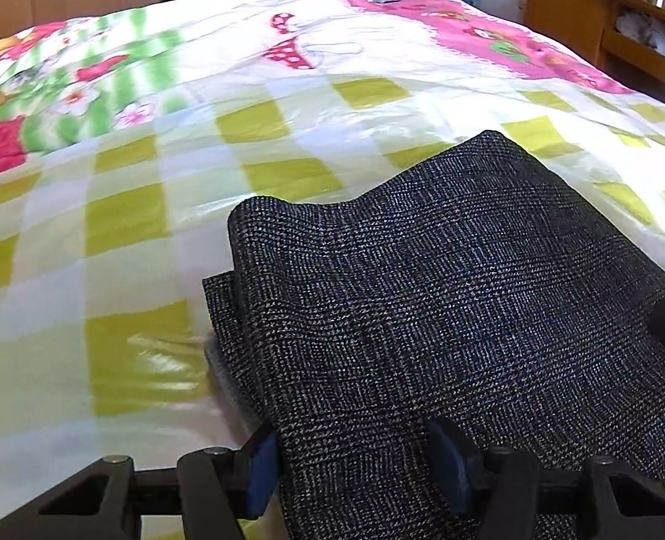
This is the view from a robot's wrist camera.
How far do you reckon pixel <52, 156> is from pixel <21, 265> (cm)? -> Just about 17.0cm.
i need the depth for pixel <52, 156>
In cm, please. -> About 36.5cm from the camera.
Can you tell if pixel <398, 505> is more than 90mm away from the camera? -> Yep
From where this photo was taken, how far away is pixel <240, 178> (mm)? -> 311mm.
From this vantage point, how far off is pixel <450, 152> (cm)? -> It's about 23.1cm away.
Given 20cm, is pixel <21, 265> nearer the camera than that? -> Nope
